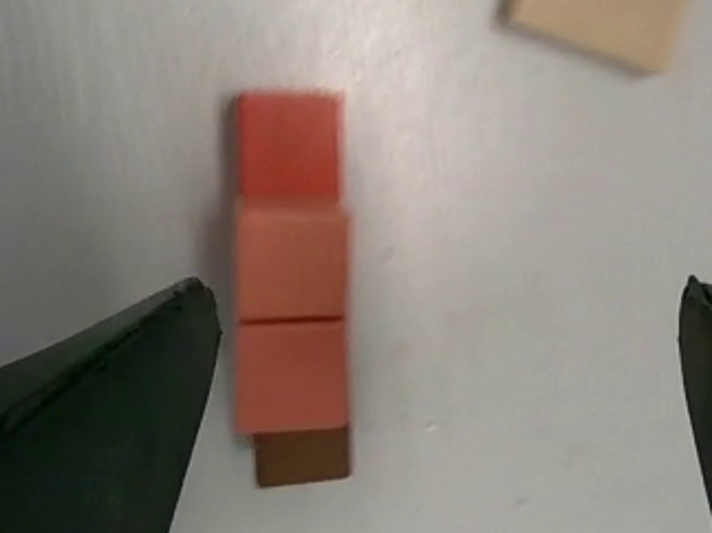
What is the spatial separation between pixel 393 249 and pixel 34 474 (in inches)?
8.27

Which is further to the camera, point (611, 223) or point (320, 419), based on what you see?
point (611, 223)

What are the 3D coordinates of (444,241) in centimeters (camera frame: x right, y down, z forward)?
(3.1, -0.9, 30.2)

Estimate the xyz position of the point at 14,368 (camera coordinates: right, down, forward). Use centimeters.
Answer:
(-4.0, 1.2, 10.9)

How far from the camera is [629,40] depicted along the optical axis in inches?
11.17

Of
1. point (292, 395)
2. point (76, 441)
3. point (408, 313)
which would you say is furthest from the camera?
point (408, 313)

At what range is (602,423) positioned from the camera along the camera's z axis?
0.33 meters

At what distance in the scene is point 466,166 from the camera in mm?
298

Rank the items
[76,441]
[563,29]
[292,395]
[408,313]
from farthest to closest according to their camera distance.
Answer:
[408,313] → [563,29] → [292,395] → [76,441]

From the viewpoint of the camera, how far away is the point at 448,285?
1.004 ft

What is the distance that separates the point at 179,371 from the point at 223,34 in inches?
6.52

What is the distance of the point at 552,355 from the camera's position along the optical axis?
0.32 metres

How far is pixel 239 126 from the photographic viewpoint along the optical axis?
25.7 cm

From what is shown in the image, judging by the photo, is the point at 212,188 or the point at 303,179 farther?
the point at 212,188

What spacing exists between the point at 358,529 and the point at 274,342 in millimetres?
112

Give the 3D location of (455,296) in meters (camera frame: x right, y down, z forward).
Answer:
(0.036, 0.010, 0.307)

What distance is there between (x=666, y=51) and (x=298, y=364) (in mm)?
166

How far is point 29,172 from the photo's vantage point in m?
0.28

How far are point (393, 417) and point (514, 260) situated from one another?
7.0cm

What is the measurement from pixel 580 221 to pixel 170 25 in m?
0.15

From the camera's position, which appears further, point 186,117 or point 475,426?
point 475,426

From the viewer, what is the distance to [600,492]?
0.33 metres

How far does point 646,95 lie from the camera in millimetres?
303
